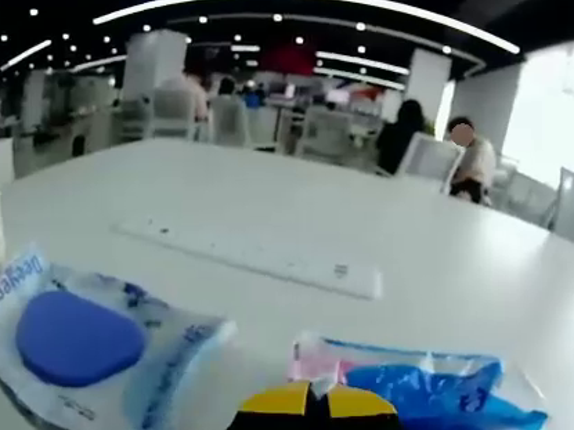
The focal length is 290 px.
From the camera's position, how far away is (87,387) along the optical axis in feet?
0.372

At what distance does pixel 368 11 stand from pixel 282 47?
2180 mm

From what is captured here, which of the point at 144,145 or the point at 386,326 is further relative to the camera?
the point at 144,145

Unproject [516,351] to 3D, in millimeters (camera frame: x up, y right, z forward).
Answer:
(-116, 204, 181)

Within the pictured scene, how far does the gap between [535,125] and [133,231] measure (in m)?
3.879

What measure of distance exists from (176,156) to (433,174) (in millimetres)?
1656

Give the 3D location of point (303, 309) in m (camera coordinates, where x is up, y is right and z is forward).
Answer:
(-0.073, 0.012, 0.220)

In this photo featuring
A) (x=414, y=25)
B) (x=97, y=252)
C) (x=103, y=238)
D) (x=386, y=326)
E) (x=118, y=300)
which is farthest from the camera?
(x=414, y=25)

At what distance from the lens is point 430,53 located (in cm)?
429.9

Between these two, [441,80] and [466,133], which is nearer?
[466,133]

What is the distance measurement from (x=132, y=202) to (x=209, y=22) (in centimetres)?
580.0

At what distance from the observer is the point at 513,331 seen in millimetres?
209

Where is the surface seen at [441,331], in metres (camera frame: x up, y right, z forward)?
(-0.095, 0.129, 0.207)

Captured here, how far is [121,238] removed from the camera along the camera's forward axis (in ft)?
0.932

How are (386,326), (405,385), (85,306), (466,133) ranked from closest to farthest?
1. (405,385)
2. (85,306)
3. (386,326)
4. (466,133)

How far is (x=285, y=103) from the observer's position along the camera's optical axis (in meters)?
2.866

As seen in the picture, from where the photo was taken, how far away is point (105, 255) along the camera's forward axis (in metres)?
0.251

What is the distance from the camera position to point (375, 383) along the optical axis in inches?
4.50

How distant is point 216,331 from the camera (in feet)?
0.506

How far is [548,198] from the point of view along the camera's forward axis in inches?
60.13

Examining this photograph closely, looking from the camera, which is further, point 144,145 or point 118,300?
point 144,145

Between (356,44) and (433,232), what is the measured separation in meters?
5.628

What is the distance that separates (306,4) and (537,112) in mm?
3630
